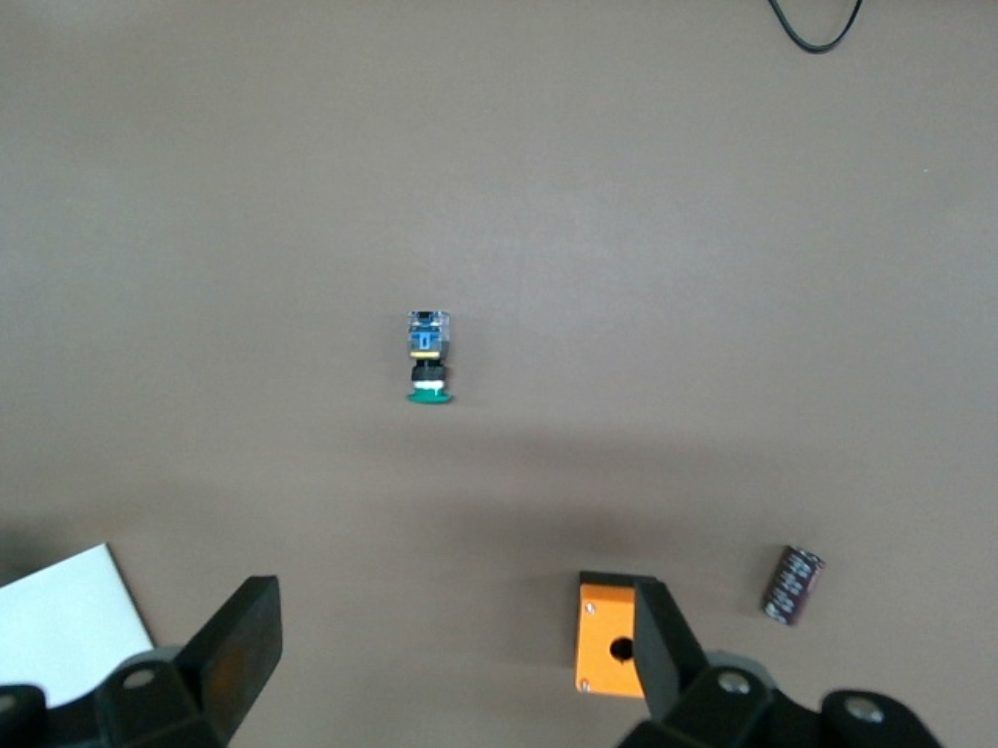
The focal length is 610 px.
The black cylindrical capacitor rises 29 mm from the table.
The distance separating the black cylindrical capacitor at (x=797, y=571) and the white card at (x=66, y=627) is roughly 626 mm.
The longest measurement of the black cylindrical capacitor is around 64 mm.
